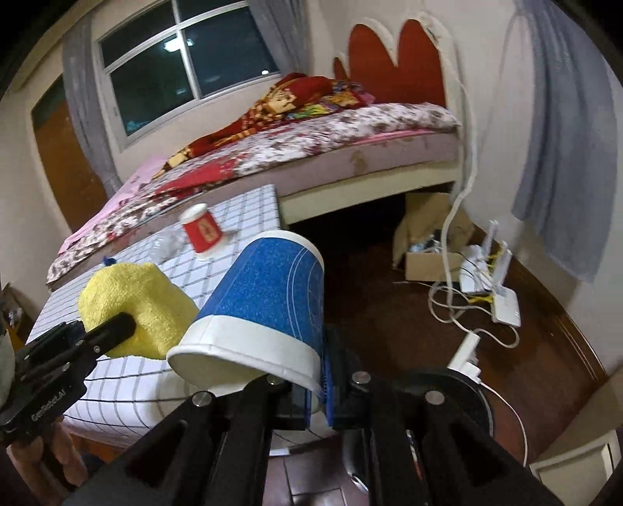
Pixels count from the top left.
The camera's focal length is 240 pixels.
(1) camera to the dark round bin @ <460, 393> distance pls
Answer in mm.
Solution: approx. 322mm
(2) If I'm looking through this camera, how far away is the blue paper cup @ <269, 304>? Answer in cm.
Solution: approx. 9cm
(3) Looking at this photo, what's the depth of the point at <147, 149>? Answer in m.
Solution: approx. 1.59m
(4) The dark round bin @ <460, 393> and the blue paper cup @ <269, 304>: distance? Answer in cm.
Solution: approx. 42cm
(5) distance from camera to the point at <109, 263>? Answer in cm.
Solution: approx. 41cm
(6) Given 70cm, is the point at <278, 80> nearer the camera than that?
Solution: no
